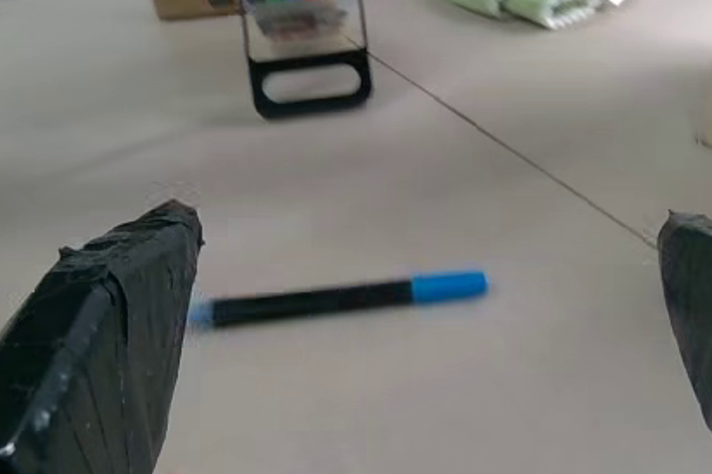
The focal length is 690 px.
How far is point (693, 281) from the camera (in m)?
0.089
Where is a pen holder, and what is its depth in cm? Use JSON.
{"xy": [303, 16], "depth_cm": 43.5}
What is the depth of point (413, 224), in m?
0.341
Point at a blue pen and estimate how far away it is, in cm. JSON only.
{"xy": [422, 289], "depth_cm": 29.1}
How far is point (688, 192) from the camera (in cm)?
34.7
